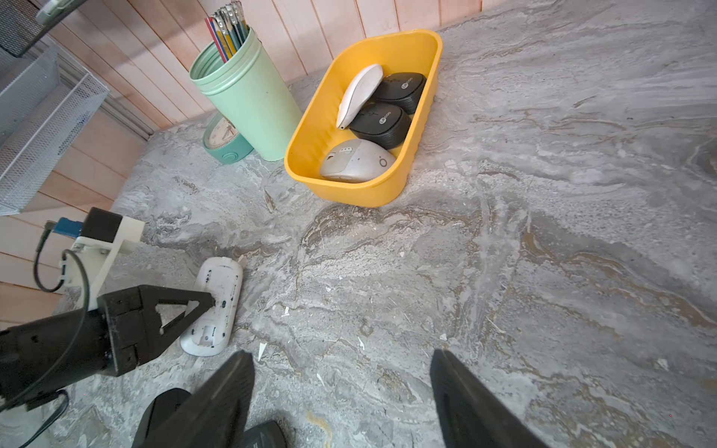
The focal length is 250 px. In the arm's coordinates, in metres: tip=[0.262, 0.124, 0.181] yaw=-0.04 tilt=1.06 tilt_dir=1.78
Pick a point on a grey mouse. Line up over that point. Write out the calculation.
Grey mouse: pixel (357, 161)
Spot straight below the gripper: (419, 375)
Offset right in the image ≈ -0.038 m
Offset up in the image ≈ 0.217 m
Image right, in the arm's axes = (cos(yaw), sin(yaw)) = (cos(-0.04), sin(-0.04)) = (0.999, -0.040)
Image up, in the arm's axes = (-sin(yaw), cos(yaw)) = (0.040, 0.999)
Move = offset right × image right + offset up × image up = -0.038 × (0.999, -0.040) + 0.217 × (0.040, 0.999) = (-0.029, 0.218) m
New position = tip + move = (0.262, 0.124) + (-0.029, 0.218) = (0.233, 0.342) m
Distance to move = √((-0.029)² + 0.218²) = 0.220 m
Lined up before the move (within 0.02 m)? 0.220 ≥ 0.02, so no
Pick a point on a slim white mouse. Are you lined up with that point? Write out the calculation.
Slim white mouse: pixel (364, 83)
Spot straight below the gripper: (419, 375)
Offset right in the image ≈ -0.021 m
Offset up in the image ≈ 0.346 m
Image right, in the arm's axes = (cos(yaw), sin(yaw)) = (cos(-0.04), sin(-0.04)) = (0.999, -0.040)
Image up, in the arm's axes = (-sin(yaw), cos(yaw)) = (0.040, 0.999)
Move = offset right × image right + offset up × image up = -0.021 × (0.999, -0.040) + 0.346 × (0.040, 0.999) = (-0.007, 0.346) m
New position = tip + move = (0.262, 0.124) + (-0.007, 0.346) = (0.255, 0.470) m
Distance to move = √((-0.007)² + 0.346²) = 0.346 m
Lined up (within 0.02 m)? 0.346 ≥ 0.02, so no
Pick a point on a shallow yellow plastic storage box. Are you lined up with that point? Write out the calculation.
Shallow yellow plastic storage box: pixel (409, 50)
Spot straight below the gripper: (419, 375)
Offset right in the image ≈ 0.048 m (measured parallel to the ground, though from here the point appears left of the landing spot)
Offset up in the image ≈ 0.376 m
Image right, in the arm's axes = (cos(yaw), sin(yaw)) = (cos(-0.04), sin(-0.04)) = (0.999, -0.040)
Image up, in the arm's axes = (-sin(yaw), cos(yaw)) = (0.040, 0.999)
Move = offset right × image right + offset up × image up = 0.048 × (0.999, -0.040) + 0.376 × (0.040, 0.999) = (0.063, 0.374) m
New position = tip + move = (0.262, 0.124) + (0.063, 0.374) = (0.325, 0.498) m
Distance to move = √(0.063² + 0.374²) = 0.379 m
Lined up (within 0.02 m)? 0.379 ≥ 0.02, so no
